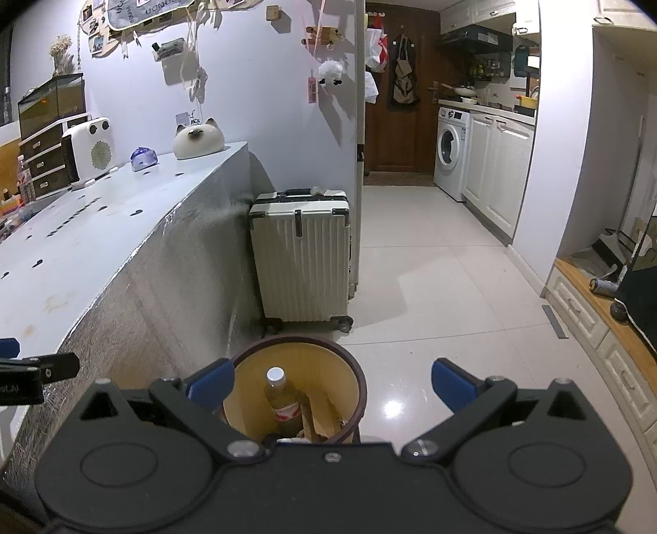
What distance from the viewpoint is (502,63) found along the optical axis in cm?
191.2

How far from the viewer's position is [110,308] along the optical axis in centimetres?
28.5

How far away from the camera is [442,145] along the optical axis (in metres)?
2.533

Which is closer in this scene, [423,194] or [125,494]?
[125,494]

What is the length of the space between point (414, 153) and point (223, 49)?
253.3 cm

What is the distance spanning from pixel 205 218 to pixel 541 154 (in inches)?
65.05

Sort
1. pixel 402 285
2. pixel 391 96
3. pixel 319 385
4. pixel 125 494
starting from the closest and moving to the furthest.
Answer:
pixel 125 494
pixel 319 385
pixel 402 285
pixel 391 96

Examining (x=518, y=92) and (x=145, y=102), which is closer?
(x=145, y=102)

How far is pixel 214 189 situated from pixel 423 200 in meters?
2.154

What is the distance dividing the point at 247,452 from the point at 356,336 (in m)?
1.208

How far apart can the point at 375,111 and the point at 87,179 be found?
8.840ft

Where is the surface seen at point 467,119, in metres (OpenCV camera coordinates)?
(1.059, -1.332, 2.037)

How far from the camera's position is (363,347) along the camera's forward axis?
119.3cm

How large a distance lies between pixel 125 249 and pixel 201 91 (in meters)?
0.875

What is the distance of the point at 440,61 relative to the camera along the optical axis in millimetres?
2382

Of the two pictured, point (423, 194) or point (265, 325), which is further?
point (423, 194)

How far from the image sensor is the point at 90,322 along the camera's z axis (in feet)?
0.811

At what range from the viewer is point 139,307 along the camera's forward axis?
0.352m

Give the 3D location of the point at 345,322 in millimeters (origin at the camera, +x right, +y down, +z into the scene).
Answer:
(41, 153, 1251)

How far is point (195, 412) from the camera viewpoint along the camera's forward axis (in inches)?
2.63

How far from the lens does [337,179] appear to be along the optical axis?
3.700 feet

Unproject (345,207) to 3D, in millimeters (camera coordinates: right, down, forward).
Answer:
(33, -258, 992)

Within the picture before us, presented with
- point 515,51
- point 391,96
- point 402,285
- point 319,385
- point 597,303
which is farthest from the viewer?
point 391,96
